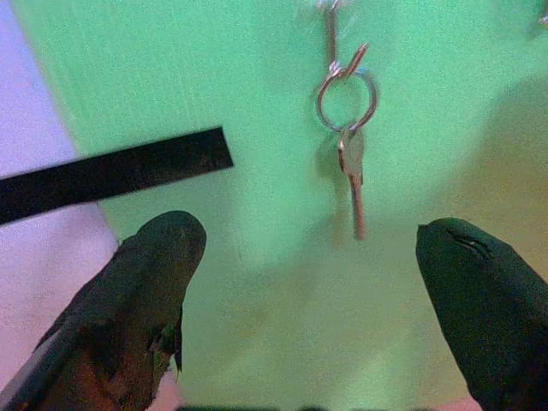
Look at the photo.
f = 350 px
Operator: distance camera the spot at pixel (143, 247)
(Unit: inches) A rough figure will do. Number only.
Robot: 3
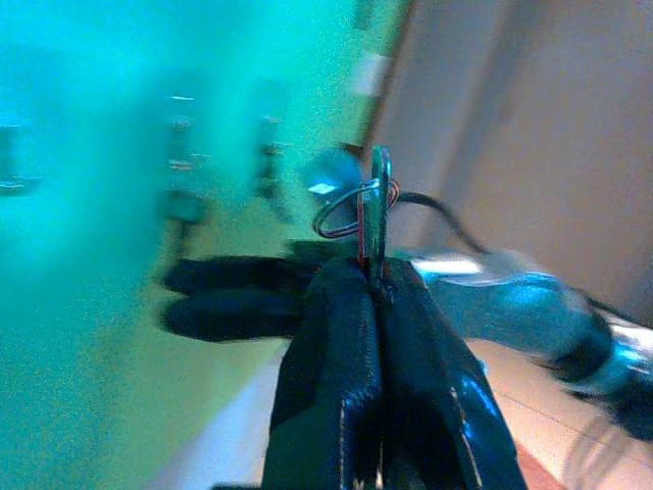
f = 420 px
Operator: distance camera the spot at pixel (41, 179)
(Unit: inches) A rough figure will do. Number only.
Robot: 6
